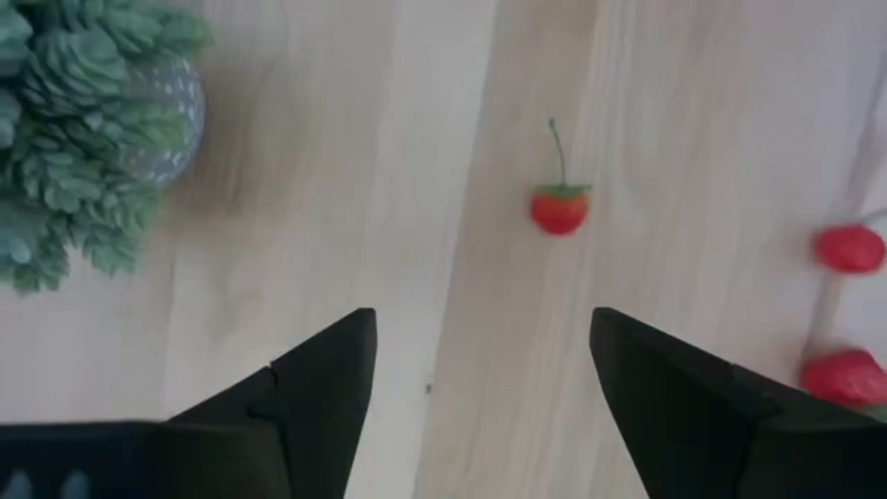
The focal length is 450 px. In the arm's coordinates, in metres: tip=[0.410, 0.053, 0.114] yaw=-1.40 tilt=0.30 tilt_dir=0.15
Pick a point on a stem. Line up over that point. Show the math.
Stem: pixel (552, 125)
Spot straight below the gripper: (466, 281)
Error right in the picture ≈ 0.043 m
Error up in the picture ≈ 0.077 m
Picture right, in the arm's axes = (cos(yaw), sin(yaw)) = (cos(-1.40), sin(-1.40)) = (0.170, -0.985)
Picture up, in the arm's axes = (-sin(yaw), cos(yaw)) = (0.985, 0.170)
Move = error right × picture right + error up × picture up = 0.043 × (0.170, -0.985) + 0.077 × (0.985, 0.170) = (0.083, -0.029) m
Target = tip + move = (0.410, 0.053) + (0.083, -0.029) = (0.493, 0.024) m
Distance to move = √(0.083² + (-0.029)²) = 0.088 m
Lined up to begin with (within 0.02 m)? 0.088 ≥ 0.02, so no
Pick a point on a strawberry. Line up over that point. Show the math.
Strawberry: pixel (841, 376)
Spot straight below the gripper: (466, 281)
Error right in the picture ≈ 0.177 m
Error up in the picture ≈ -0.044 m
Picture right, in the arm's axes = (cos(yaw), sin(yaw)) = (cos(-1.40), sin(-1.40)) = (0.170, -0.985)
Picture up, in the arm's axes = (-sin(yaw), cos(yaw)) = (0.985, 0.170)
Move = error right × picture right + error up × picture up = 0.177 × (0.170, -0.985) + (-0.044) × (0.985, 0.170) = (-0.013, -0.182) m
Target = tip + move = (0.410, 0.053) + (-0.013, -0.182) = (0.397, -0.129) m
Distance to move = √((-0.013)² + (-0.182)²) = 0.182 m
Lined up to begin with (within 0.02 m)? 0.182 ≥ 0.02, so no
